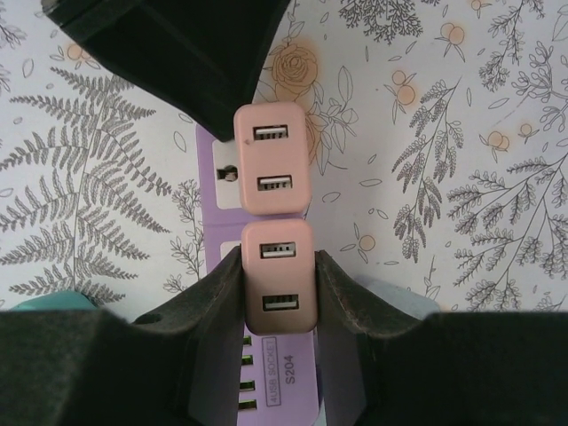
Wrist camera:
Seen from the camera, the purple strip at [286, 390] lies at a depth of 16.6 centimetres.
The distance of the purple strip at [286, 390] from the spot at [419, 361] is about 14.8 centimetres.
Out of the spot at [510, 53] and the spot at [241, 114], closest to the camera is the spot at [241, 114].
